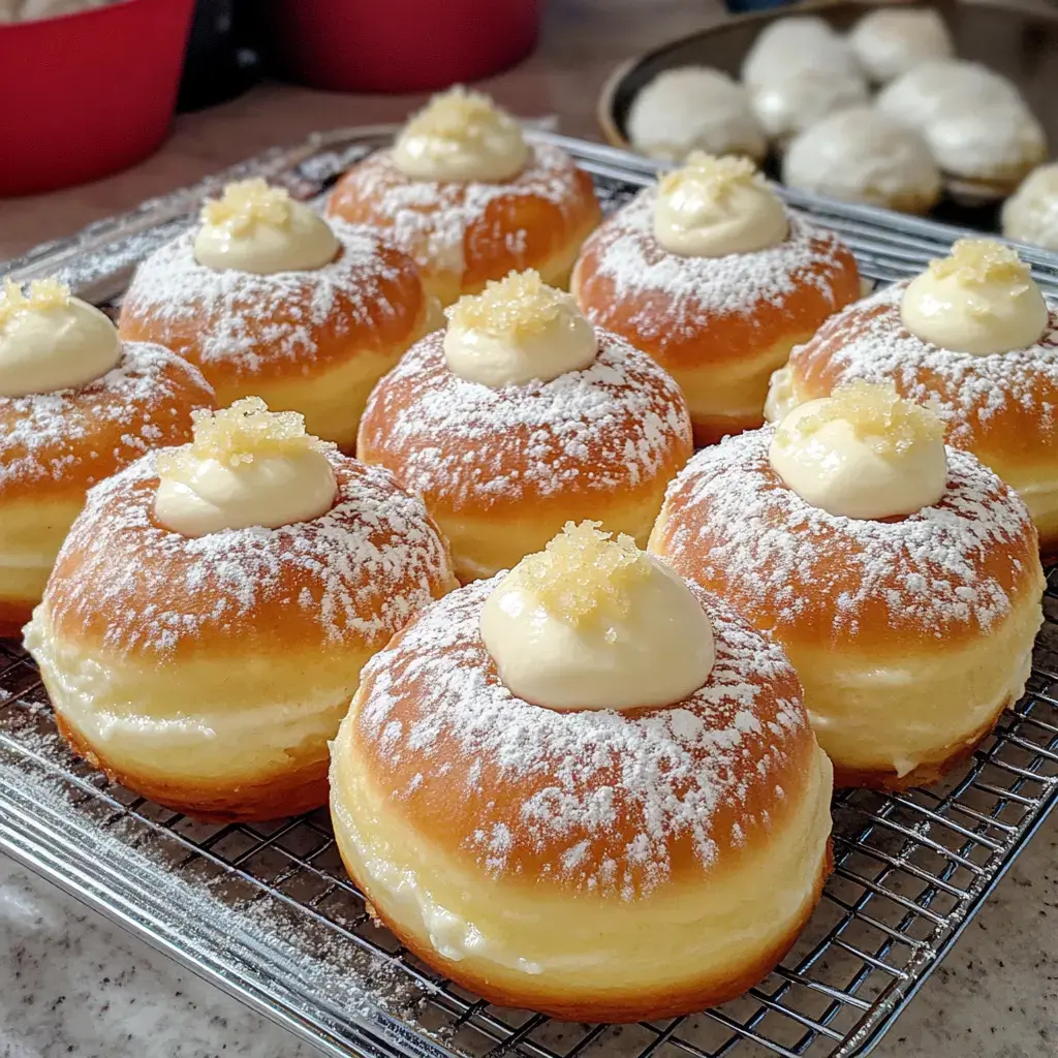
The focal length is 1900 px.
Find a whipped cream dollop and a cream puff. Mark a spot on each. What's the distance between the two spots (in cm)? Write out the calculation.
Whipped cream dollop: pixel (596, 625), depth ~ 32.4 cm
Cream puff: pixel (585, 790), depth ~ 31.4 cm
Offset across the image ~ 2.7 cm
Depth offset = 32.4 - 31.4 = 1.0 cm
Distance = sqrt(offset across the image**2 + depth offset**2) = sqrt(2.7**2 + 1.0**2) = 2.9 cm
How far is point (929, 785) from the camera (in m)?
0.37
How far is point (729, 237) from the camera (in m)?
0.48
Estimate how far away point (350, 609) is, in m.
0.36
